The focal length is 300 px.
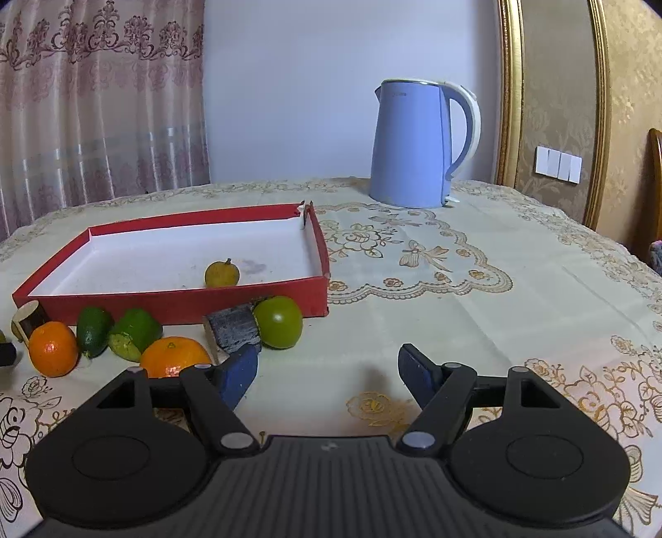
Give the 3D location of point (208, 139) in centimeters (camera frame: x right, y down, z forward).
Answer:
(-55.7, -63.3, 127.6)

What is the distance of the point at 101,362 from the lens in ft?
0.587

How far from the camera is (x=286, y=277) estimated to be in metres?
0.292

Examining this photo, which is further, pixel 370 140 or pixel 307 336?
pixel 370 140

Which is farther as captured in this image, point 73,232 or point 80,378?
point 73,232

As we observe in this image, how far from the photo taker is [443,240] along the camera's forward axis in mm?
381

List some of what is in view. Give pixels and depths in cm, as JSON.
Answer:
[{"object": "dark cut cylinder", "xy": [233, 331], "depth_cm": 18.0}]

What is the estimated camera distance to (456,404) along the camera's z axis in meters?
0.069

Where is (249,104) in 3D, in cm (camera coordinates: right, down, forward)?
(-33.0, -72.4, 114.6)

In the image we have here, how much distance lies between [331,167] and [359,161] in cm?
11.5

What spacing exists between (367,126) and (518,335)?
1037 millimetres

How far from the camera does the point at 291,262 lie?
31.9 cm

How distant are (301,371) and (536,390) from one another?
0.471 feet

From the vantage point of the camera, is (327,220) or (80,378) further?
(327,220)

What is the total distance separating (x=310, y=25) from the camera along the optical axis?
913mm

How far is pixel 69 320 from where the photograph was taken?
0.205m

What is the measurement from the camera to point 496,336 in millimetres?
214

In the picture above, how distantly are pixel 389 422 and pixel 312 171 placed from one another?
46.13 inches
